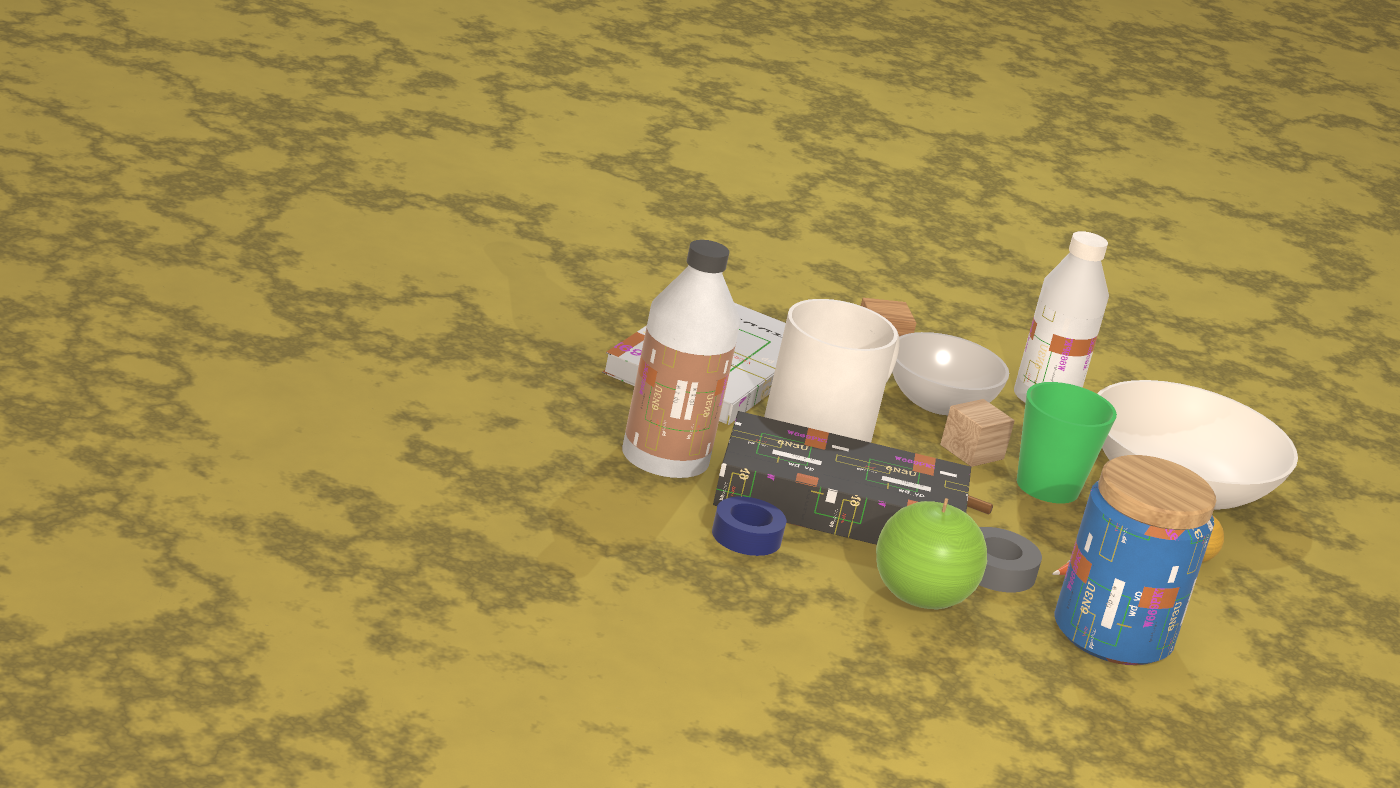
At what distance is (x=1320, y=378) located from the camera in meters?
2.378

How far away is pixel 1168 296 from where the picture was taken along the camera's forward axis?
8.141ft

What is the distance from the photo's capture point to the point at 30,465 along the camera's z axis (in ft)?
5.959

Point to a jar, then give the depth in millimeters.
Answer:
[1136,560], 1816 millimeters

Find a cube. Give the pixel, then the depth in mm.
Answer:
[977, 432], 2076 mm

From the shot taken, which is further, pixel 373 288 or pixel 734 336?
pixel 373 288

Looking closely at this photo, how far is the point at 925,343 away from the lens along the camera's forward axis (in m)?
2.205

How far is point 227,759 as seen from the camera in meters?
1.562

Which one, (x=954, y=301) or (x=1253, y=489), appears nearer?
(x=1253, y=489)

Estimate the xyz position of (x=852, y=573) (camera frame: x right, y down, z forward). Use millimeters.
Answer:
(111, 131, 1902)

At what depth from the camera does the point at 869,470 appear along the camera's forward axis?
197.0 cm

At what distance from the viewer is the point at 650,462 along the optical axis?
1.975 meters

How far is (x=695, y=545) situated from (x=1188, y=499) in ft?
1.163

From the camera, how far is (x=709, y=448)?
198.7cm

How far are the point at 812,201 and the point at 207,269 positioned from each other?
0.645 meters

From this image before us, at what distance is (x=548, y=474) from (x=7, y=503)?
1.309 ft

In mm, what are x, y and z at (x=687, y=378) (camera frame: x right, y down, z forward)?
(-9, -12, 1939)

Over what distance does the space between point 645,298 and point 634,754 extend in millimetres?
681

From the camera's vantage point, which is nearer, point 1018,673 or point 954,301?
point 1018,673
